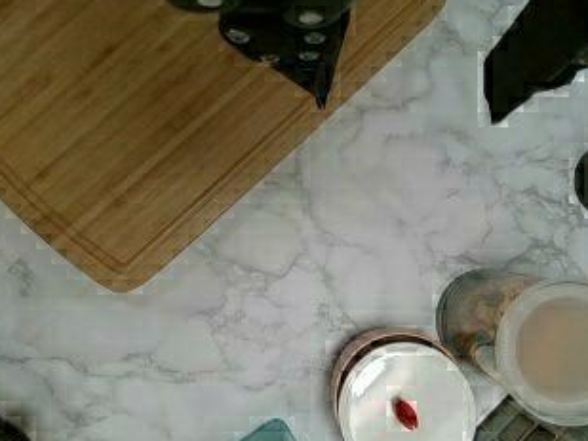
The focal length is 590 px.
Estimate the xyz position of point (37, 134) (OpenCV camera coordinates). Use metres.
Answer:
(-0.224, -0.075, 0.513)

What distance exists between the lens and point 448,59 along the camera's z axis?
0.544 m

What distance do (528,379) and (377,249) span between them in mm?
173

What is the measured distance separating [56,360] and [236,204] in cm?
21.0

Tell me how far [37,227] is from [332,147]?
268 mm

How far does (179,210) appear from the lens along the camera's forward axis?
0.516 metres

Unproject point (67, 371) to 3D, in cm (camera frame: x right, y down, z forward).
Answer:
(-20.0, 13.4, 52.4)

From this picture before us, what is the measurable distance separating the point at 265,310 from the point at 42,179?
22.6 cm

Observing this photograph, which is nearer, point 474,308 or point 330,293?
point 474,308

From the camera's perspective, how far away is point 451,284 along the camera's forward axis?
21.47 inches

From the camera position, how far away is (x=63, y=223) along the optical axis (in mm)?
508

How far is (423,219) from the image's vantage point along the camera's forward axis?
543 mm

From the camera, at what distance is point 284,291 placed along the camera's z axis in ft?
1.756

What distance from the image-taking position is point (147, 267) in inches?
20.20

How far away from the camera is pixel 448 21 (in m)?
0.544

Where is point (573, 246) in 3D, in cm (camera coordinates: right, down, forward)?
(26.2, 2.4, 55.1)

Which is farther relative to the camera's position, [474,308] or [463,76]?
[463,76]

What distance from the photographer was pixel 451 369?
0.479 m

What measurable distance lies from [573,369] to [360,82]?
29.5 centimetres

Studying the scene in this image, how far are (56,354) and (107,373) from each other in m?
0.048
